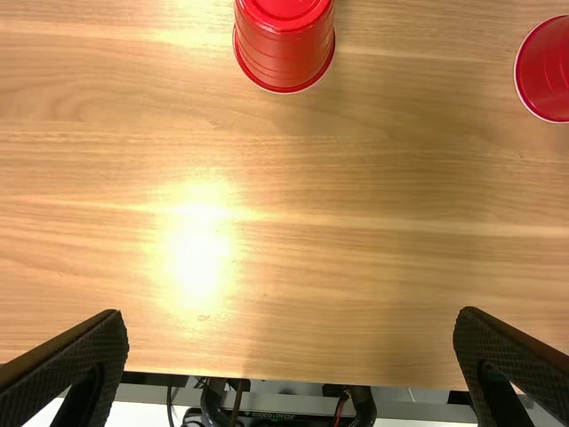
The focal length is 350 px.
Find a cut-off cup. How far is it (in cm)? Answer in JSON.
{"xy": [544, 70], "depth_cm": 30.3}
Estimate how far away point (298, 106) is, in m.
0.33
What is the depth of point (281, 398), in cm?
39.8
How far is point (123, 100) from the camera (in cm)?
32.7
